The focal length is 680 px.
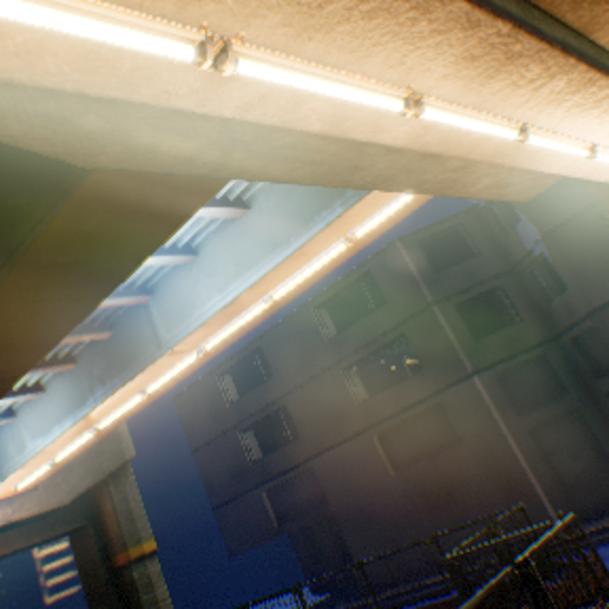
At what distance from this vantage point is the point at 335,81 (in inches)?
183

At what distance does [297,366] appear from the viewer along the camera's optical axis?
33.0 meters

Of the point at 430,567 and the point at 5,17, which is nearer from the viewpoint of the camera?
the point at 5,17

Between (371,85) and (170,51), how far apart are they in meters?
1.95

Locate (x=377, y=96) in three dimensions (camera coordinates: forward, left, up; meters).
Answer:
(5.01, -0.54, 1.59)

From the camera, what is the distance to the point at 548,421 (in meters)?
27.6

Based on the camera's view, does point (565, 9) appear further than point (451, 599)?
No

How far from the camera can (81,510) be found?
2470 centimetres

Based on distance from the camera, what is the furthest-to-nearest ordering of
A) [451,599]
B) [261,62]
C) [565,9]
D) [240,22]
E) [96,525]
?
1. [96,525]
2. [451,599]
3. [565,9]
4. [261,62]
5. [240,22]

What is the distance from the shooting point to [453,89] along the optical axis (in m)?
5.67

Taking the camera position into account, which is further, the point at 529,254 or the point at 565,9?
the point at 529,254

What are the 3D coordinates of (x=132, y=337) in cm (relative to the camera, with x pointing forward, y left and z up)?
(1554, 400, -68)

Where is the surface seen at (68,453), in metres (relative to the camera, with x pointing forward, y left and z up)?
(20.16, 6.96, -4.22)

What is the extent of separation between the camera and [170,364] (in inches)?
627

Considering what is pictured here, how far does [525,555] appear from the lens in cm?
973

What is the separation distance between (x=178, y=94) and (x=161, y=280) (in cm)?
1105

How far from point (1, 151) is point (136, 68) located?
565 centimetres

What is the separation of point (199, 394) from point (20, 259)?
29.7 metres

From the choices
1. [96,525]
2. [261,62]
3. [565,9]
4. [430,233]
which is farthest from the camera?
[430,233]

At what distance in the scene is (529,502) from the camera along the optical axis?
26.9m

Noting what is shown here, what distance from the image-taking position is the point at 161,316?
14839 mm

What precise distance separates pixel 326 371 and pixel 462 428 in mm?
6497

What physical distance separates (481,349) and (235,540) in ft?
54.7
